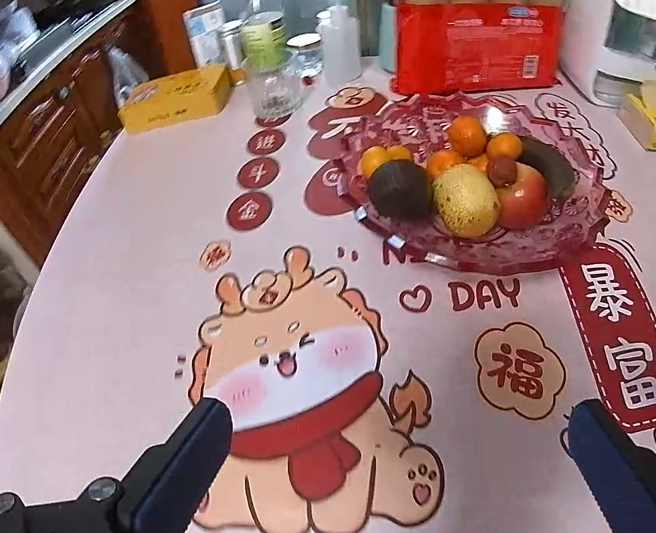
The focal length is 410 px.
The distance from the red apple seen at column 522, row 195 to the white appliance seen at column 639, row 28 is 418 millimetres.
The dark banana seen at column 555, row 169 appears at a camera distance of 360 millimetres.
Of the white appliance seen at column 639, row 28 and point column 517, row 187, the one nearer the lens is point column 517, row 187.
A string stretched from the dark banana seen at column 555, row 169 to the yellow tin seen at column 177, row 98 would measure 560 millimetres.
